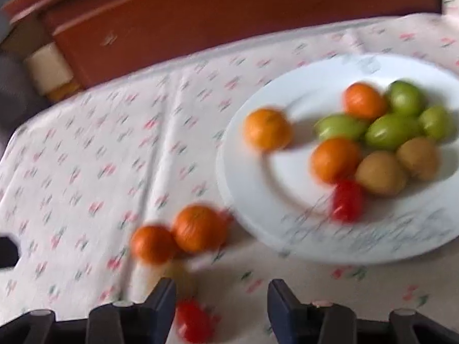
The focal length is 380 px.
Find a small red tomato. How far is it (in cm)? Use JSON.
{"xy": [349, 194], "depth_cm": 20.7}
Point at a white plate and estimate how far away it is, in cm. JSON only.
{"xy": [273, 194], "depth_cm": 24.4}
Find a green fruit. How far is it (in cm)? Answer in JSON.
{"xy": [340, 125], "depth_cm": 23.8}
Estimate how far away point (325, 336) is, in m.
0.078
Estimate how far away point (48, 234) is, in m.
0.310
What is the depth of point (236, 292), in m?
0.217
